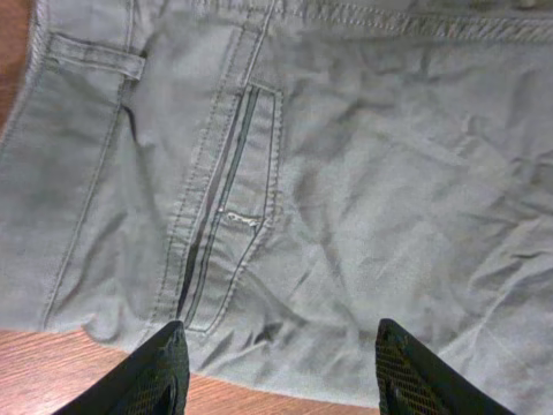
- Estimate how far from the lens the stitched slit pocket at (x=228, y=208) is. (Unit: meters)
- It's 0.191 meters away.
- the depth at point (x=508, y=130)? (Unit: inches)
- Point (x=508, y=130) sits about 7.8 inches away.
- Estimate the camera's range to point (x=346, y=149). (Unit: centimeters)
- Roughly 19.2 centimeters from the viewpoint.
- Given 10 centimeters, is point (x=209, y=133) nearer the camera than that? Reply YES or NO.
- NO.
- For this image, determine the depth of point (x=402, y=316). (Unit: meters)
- About 0.206 meters from the camera.
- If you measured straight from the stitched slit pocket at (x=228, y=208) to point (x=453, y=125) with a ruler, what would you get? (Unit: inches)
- Estimated: 5.0 inches.
